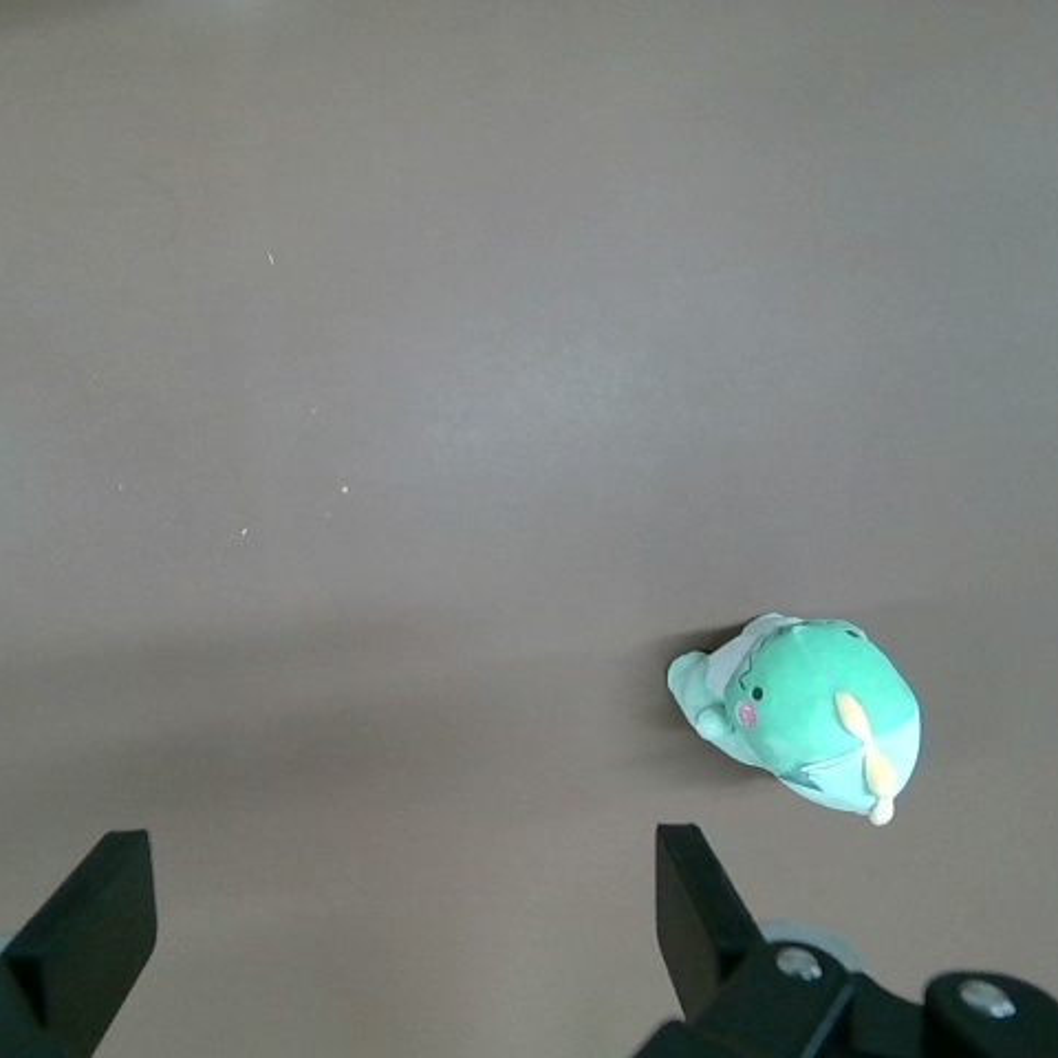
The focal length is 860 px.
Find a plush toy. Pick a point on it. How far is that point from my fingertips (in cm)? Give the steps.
Where the fingertips would meet: pixel (405, 843), depth ≈ 16.4 cm
Plush toy: pixel (801, 699), depth ≈ 48.3 cm
Forward = object depth - fingertip depth = 48.3 - 16.4 = 31.9 cm
Right of the fingertips ≈ 20.4 cm
Down from the fingertips ≈ 3.5 cm
Straight-line distance = sqrt(forward^2 + right^2 + down^2) = sqrt(31.9^2 + 20.4^2 + 3.5^2) = 38.0 cm
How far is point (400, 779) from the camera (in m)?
0.65
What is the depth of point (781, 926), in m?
0.67
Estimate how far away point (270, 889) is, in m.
0.66
